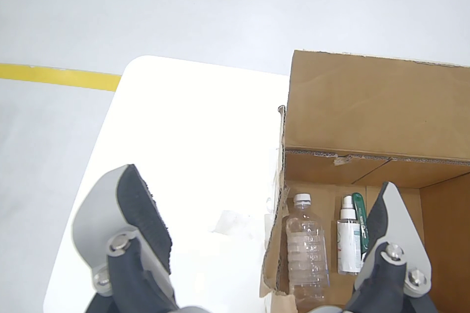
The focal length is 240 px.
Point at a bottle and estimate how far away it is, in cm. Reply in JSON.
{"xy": [308, 279], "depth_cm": 37.8}
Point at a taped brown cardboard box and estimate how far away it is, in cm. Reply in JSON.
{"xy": [363, 122], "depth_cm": 29.6}
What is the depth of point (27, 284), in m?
0.945
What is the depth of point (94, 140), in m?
1.115
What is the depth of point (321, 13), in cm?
134.0
